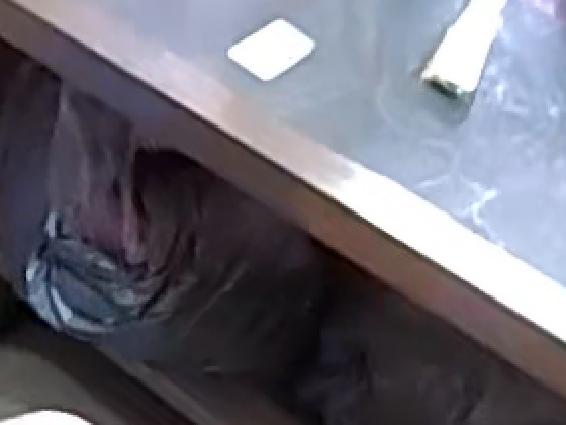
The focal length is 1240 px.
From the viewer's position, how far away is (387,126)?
0.622 m

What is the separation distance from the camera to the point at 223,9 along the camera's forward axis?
2.238 ft

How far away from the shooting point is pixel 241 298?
896 mm

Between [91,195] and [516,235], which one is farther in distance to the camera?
[91,195]

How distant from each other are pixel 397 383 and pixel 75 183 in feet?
0.837

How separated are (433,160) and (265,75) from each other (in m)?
0.103

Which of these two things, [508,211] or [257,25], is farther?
[257,25]

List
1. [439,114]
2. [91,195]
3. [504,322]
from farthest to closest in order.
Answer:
[91,195], [439,114], [504,322]

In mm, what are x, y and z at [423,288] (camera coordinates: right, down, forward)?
(66, 35, 580)

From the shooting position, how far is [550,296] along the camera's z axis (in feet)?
1.817

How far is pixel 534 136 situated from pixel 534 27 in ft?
0.268

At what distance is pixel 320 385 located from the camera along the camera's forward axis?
86.3 cm

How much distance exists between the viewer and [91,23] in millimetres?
666

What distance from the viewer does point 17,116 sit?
0.914 metres

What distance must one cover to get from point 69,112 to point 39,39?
167mm

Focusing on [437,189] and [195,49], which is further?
[195,49]

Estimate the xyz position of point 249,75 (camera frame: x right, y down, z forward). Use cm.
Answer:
(-1.7, -7.1, 64.6)

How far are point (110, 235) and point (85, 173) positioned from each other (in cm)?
4.3

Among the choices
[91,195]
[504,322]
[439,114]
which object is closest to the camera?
[504,322]

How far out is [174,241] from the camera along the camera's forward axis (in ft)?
2.623

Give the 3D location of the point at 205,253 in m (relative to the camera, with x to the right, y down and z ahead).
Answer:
(-0.050, 0.027, 0.805)

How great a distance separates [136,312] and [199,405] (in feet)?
0.328

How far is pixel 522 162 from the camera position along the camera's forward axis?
1.997 feet
